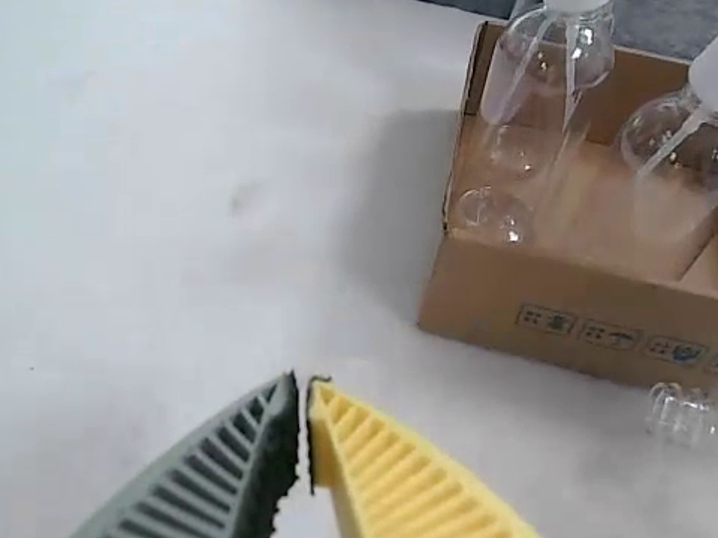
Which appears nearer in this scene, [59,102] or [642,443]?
[642,443]

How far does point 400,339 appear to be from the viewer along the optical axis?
0.249 metres

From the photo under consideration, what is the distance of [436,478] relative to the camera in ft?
0.339

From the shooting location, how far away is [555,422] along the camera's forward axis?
236 millimetres

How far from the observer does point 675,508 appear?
221mm

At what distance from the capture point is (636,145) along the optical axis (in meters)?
0.204

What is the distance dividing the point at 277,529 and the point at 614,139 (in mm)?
255

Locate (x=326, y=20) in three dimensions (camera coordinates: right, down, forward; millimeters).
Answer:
(-19, -145, 393)

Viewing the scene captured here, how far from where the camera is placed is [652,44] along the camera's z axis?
1.348ft

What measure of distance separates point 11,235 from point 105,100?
0.091m

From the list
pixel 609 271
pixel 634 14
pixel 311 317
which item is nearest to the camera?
pixel 609 271

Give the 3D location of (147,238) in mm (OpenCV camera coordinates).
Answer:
(-83, -12, 265)

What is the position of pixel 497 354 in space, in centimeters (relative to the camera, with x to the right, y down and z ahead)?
(5.1, 3.2, 25.2)

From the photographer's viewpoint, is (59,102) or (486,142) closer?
(486,142)

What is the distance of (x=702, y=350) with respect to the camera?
0.229 meters

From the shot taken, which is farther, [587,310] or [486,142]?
[486,142]

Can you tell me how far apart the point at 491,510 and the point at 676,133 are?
5.65 inches

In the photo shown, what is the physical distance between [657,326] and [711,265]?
92 mm

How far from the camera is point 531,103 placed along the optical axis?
0.793 ft

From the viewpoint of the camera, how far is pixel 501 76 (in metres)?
0.241

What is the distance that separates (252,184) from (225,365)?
93 mm

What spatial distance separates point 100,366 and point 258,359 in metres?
0.052

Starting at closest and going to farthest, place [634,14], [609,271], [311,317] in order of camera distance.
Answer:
[609,271], [311,317], [634,14]
